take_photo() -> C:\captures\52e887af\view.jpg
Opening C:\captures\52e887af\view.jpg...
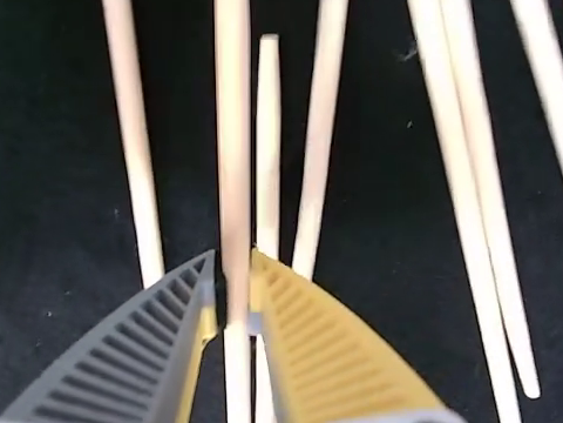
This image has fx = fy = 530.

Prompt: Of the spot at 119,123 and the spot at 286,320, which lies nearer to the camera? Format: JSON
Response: {"estimate": "spot at 286,320"}

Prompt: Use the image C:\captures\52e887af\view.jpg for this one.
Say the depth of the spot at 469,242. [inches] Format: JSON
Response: {"estimate_in": 5.8}

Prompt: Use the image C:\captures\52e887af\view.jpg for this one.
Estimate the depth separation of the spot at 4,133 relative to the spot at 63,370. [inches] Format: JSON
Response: {"estimate_in": 1.9}

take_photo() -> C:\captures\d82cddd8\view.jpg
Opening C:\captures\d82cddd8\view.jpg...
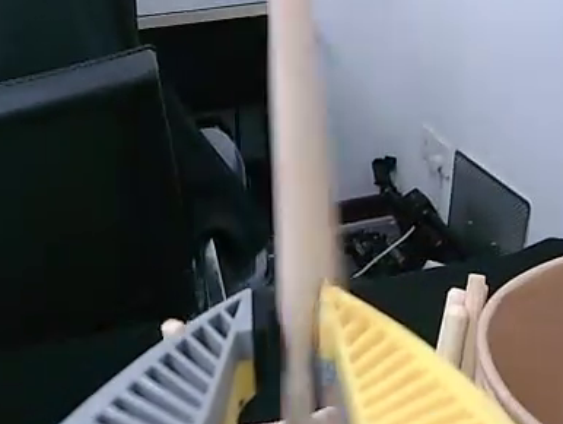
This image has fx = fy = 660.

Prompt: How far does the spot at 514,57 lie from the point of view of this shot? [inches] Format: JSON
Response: {"estimate_in": 40.7}

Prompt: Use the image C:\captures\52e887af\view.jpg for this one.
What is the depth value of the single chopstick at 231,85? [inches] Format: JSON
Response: {"estimate_in": 5.0}

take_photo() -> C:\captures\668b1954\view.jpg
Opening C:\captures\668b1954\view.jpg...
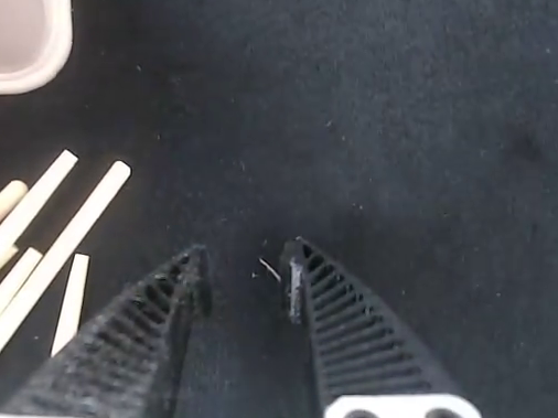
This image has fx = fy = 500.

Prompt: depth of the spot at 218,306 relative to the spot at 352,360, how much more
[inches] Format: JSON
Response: {"estimate_in": 2.2}

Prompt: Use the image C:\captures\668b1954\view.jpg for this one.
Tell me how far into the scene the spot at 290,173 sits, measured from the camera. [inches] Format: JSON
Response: {"estimate_in": 6.2}

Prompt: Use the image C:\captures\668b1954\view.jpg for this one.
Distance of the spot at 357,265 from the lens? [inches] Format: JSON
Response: {"estimate_in": 6.1}

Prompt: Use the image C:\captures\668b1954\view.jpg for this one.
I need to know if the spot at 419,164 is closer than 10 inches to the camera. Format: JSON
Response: {"estimate": true}

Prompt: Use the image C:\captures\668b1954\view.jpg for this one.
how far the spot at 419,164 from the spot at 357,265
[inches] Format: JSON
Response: {"estimate_in": 1.5}

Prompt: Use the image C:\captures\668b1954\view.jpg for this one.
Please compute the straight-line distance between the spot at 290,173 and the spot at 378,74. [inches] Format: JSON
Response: {"estimate_in": 1.8}

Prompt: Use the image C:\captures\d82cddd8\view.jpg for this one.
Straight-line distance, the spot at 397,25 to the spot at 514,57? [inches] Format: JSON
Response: {"estimate_in": 14.8}

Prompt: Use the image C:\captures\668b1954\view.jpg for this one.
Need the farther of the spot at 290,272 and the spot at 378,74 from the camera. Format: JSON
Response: {"estimate": "spot at 378,74"}

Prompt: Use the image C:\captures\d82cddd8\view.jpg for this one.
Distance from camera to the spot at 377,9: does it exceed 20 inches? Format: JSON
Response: {"estimate": true}

